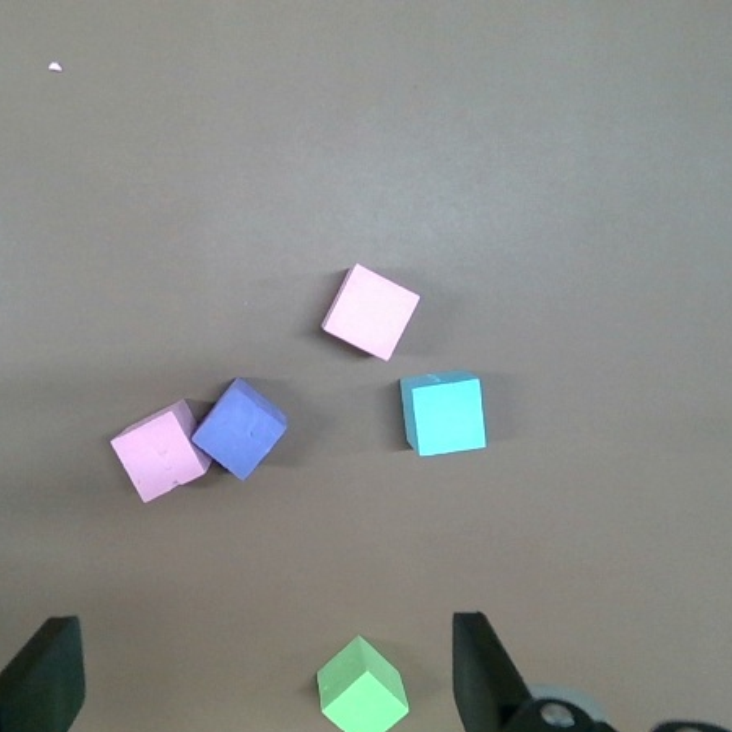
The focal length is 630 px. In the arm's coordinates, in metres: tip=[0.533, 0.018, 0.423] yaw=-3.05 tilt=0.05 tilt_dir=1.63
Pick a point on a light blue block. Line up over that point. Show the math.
Light blue block: pixel (443, 413)
Going straight down, the gripper lands at: (295, 379)
Offset right in the image ≈ 0.126 m
Offset up in the image ≈ -0.024 m
Image right, in the arm's axes = (cos(yaw), sin(yaw)) = (cos(-3.05), sin(-3.05)) = (-0.996, -0.091)
Image up, in the arm's axes = (-sin(yaw), cos(yaw)) = (0.091, -0.996)
Move = offset right · image right + offset up · image up = 0.126 · (-0.996, -0.091) + (-0.024) · (0.091, -0.996) = (-0.128, 0.012) m
Goal = tip + move = (0.533, 0.018) + (-0.128, 0.012) = (0.405, 0.030) m
Length of the move = √((-0.128)² + 0.012²) = 0.129 m
Lined up already (within 0.02 m)? 0.129 ≥ 0.02, so no
